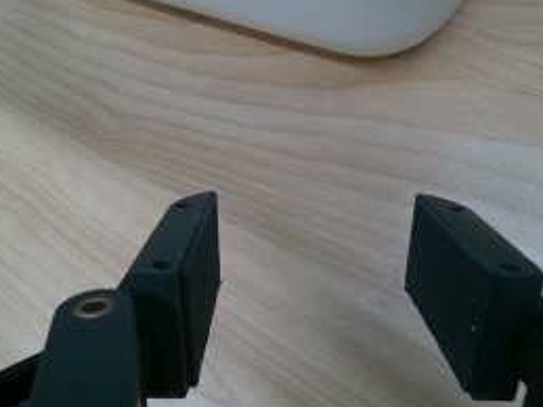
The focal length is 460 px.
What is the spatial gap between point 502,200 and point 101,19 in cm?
19.6

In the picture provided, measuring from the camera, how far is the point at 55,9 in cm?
23.5

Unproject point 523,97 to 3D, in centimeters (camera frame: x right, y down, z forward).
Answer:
(8.6, -3.6, 15.5)

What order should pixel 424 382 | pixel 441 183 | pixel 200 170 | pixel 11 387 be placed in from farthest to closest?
pixel 200 170, pixel 441 183, pixel 424 382, pixel 11 387

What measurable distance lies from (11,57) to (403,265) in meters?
0.211

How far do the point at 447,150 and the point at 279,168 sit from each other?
58mm

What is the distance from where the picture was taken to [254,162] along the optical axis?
168mm

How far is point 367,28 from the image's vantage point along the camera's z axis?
0.155 m

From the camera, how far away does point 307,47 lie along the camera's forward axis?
18.6 cm

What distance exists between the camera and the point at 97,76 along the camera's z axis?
0.207 m

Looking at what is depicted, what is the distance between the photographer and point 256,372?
0.137 meters

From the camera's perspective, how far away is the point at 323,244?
14.9 centimetres

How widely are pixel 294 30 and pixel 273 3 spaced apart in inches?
0.48

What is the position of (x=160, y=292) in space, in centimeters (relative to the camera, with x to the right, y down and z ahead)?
(-1.8, 1.4, 7.3)

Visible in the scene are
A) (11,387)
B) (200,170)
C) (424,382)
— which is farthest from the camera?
(200,170)

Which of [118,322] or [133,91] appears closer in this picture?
[118,322]

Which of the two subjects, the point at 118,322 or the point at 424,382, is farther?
the point at 424,382

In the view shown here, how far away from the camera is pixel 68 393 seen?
5.3 centimetres

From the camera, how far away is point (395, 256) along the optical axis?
0.466ft

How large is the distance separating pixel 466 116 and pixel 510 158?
2.1cm

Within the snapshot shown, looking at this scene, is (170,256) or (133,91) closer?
(170,256)

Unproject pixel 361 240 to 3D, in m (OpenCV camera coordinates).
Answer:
(0.029, 0.012, 0.147)

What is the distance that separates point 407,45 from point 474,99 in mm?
30
